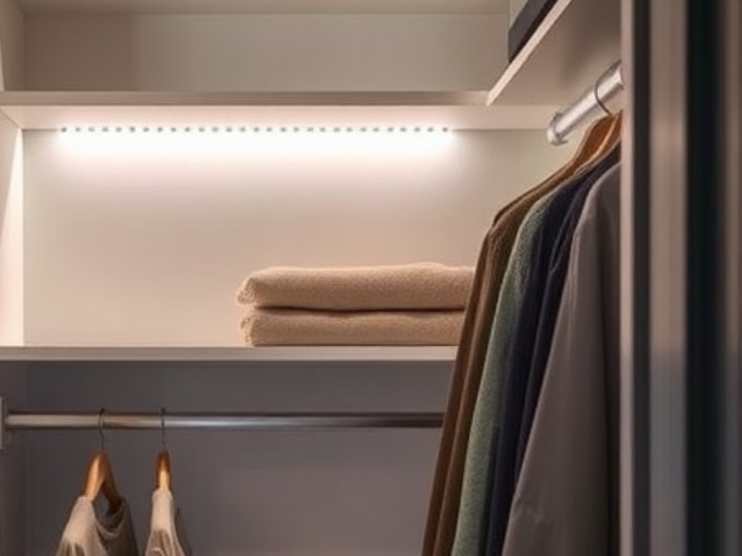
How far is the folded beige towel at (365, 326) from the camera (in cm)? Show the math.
Edge pixels: (240, 328), (462, 328)
Physical span ≈ 38.1 cm
Span in the image = 462 − 240 = 222 px
Focal length ≈ 1540 px
Distance from the camera = focal length × physical span ÷ span in the image = 1540 × 38.1 ÷ 222 = 264.3 cm
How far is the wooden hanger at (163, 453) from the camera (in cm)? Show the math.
Edge pixels: (163, 408), (163, 489)
Physical span ≈ 14.3 cm
Span in the image = 489 − 408 = 81 px
Distance from the camera = focal length × physical span ÷ span in the image = 1540 × 14.3 ÷ 81 = 271.9 cm
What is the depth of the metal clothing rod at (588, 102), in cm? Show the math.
Edge pixels: (549, 143), (622, 78)
Physical span ≈ 13.1 cm
Span in the image = √((622 − 549)² + (143 − 78)²) = 98 px
Distance from the camera = focal length × physical span ÷ span in the image = 1540 × 13.1 ÷ 98 = 205.9 cm
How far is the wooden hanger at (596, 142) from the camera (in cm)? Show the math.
Edge pixels: (619, 113), (574, 170)
Physical span ≈ 9.8 cm
Span in the image = √((619 − 574)² + (170 − 113)²) = 73 px
Distance from the camera = focal length × physical span ÷ span in the image = 1540 × 9.8 ÷ 73 = 206.7 cm
